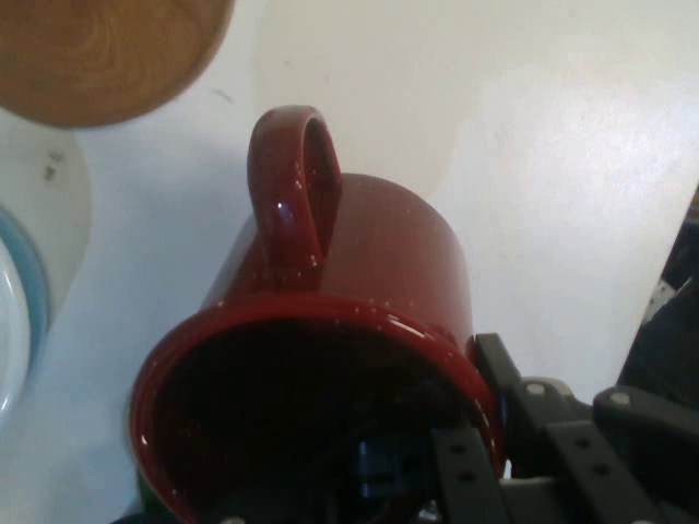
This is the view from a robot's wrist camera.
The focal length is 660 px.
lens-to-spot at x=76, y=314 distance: 33.9 cm
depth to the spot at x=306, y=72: 32.0 cm
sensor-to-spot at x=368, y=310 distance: 13.3 cm
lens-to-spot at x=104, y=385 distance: 34.5 cm
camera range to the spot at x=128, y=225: 33.2 cm
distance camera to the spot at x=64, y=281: 33.6 cm
